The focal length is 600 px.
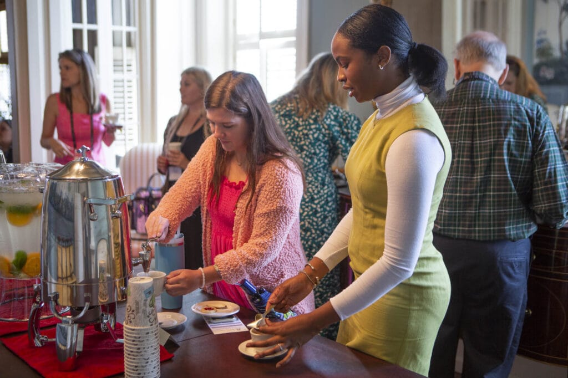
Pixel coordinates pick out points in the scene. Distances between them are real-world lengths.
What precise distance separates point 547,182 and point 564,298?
0.60 metres

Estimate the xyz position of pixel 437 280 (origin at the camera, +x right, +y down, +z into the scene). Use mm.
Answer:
(378, 225, 1475)

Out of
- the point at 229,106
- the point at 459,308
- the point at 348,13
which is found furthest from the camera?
the point at 348,13

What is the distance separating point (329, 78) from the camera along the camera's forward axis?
10.00 ft

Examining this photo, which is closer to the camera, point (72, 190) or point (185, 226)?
point (72, 190)

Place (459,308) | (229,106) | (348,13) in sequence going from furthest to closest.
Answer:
(348,13) > (459,308) > (229,106)

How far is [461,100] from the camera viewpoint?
236 centimetres

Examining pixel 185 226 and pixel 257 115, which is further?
pixel 185 226

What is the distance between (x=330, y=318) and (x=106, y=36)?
4.65m

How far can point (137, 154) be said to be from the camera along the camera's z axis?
5020 mm

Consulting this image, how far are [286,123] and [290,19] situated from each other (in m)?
1.98

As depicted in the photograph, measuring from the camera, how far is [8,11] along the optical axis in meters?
4.57

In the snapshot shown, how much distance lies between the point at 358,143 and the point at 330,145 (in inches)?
60.8

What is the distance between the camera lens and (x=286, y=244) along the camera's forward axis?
1896mm

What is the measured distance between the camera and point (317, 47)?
4227 millimetres

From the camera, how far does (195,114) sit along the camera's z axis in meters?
3.51

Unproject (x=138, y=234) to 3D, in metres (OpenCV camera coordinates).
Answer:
(-1.14, 0.35, 4.70)

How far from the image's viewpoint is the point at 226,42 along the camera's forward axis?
5.52m

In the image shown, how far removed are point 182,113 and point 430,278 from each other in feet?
7.88

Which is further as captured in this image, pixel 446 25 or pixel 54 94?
pixel 54 94

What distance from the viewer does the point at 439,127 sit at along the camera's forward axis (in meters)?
1.32

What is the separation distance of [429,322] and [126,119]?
461cm

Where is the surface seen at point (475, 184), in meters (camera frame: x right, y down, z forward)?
(0.74, -0.02, 2.33)
